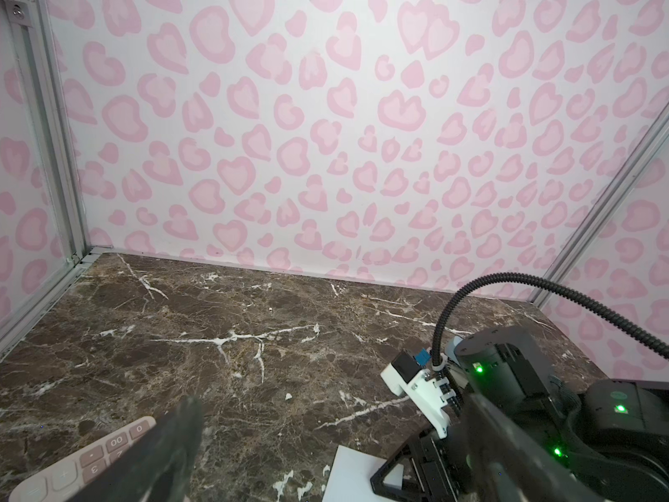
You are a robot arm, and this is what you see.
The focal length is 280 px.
[request] From the camera's viewpoint, is pixel (514, 360) closer in than pixel (493, 298)? (Y/N)
[reply] Y
[request] What is the distance between the camera and pixel (648, 418) in inches? Number only.
[reply] 8.0
[request] What distance separates pixel (576, 157) from the camera in inches? Number only.
[reply] 26.5
[request] How far does the camera sit from pixel (247, 162) in inches? Number only.
[reply] 22.1
[request] Tell me the distance from the camera to pixel (349, 291). (Unit: inches) Number only.
[reply] 26.1
[request] How far away from the viewer does pixel (307, 263) sit in inches? Number only.
[reply] 27.4
